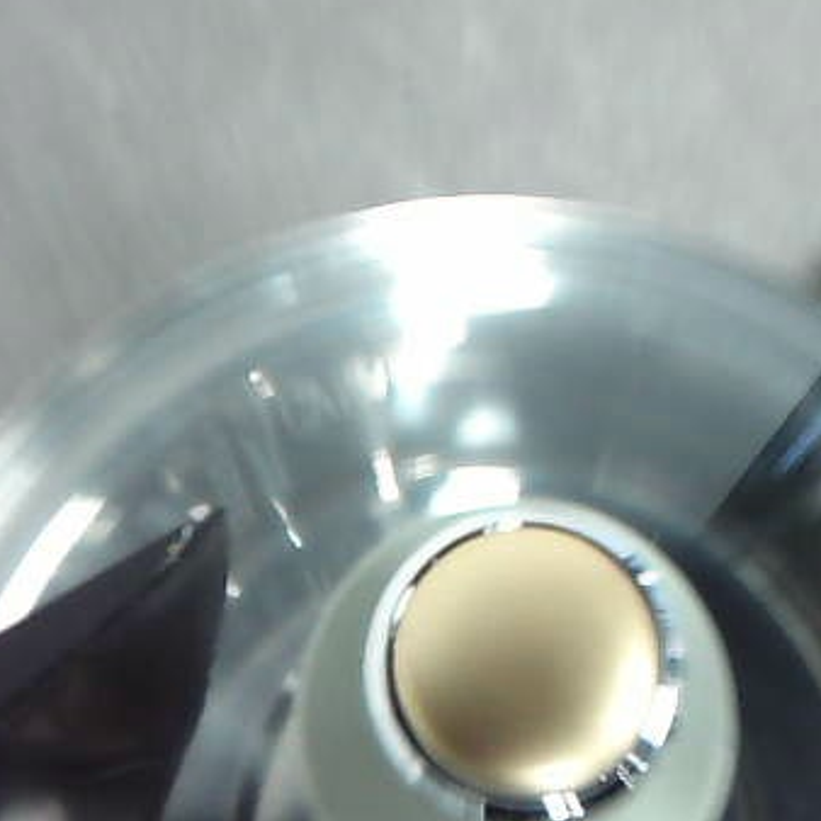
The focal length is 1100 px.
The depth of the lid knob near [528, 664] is 16 cm.
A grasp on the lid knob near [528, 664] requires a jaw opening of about 4 cm.
